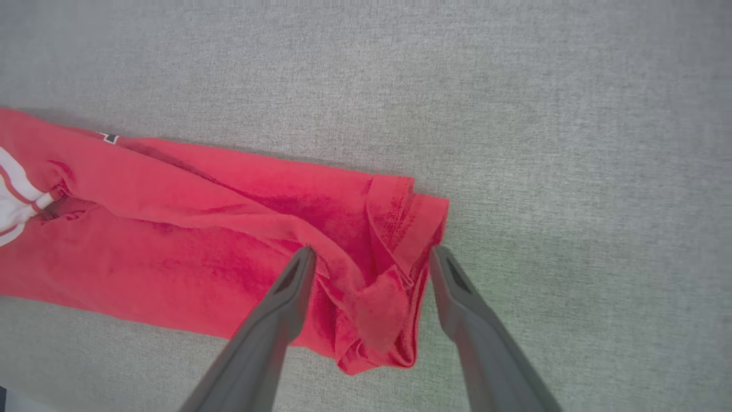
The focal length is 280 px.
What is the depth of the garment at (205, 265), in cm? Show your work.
Real span ≈ 10.6 cm
Edges: (194, 332), (225, 149)
Span in pixels = sqrt((225 - 194)^2 + (332 - 149)^2) = 186 px
Depth = focal length * real span / span in pixels = 280 * 10.6 / 186 = 16.0 cm
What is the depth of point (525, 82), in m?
0.153
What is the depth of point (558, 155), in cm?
14.4
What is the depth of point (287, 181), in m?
0.152
